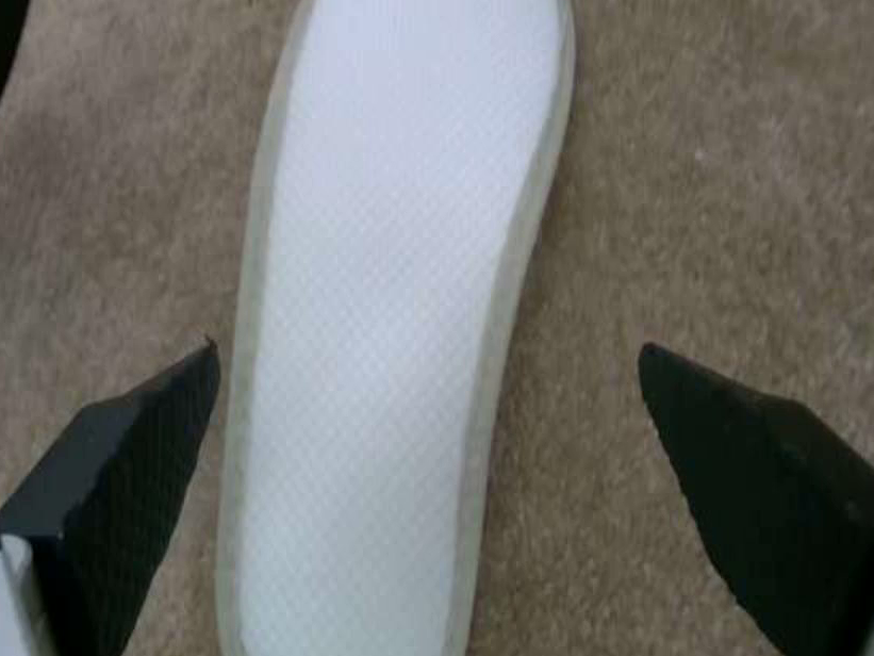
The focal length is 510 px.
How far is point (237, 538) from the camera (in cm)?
16.6
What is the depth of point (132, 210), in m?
0.289
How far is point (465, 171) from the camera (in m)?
0.175
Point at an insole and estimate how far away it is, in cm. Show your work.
Pixel: (389, 333)
Edge pixels: (236, 309), (505, 360)
Apparent size = √((505 − 236)² + (360 − 309)²) = 274 px
Real size ≈ 9.3 cm
Depth = focal length × real size / apparent size = 510 × 9.3 / 274 = 17.3 cm
